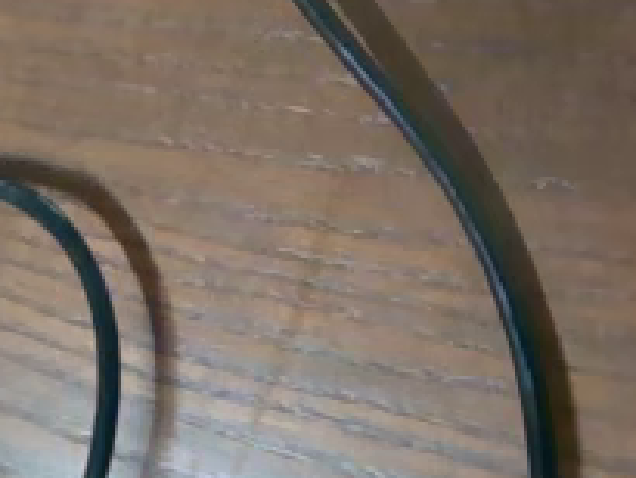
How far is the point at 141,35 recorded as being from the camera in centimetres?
21.0

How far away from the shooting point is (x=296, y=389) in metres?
0.204

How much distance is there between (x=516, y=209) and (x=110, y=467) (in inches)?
3.66

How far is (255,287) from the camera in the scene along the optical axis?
0.205m

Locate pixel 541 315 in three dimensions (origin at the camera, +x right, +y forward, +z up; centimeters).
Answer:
(3.8, 19.6, -1.4)

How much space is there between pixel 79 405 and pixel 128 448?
14 millimetres

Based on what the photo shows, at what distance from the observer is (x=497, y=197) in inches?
7.77

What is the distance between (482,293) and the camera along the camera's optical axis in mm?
198

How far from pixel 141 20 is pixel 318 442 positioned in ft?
0.305

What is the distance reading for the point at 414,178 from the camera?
200mm

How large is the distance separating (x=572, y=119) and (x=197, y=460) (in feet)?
0.312

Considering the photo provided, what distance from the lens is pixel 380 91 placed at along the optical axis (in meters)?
0.197

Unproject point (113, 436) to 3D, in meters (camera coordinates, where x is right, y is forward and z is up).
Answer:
(-0.042, 0.206, -0.041)

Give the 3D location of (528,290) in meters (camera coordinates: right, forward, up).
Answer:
(0.036, 0.196, -0.010)

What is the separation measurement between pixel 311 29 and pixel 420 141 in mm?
31

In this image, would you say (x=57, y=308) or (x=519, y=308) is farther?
(x=57, y=308)

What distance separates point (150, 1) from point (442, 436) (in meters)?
0.104

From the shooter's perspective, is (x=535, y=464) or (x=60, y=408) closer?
(x=535, y=464)

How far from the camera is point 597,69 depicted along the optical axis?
195 mm

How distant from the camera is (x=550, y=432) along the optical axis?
192 mm
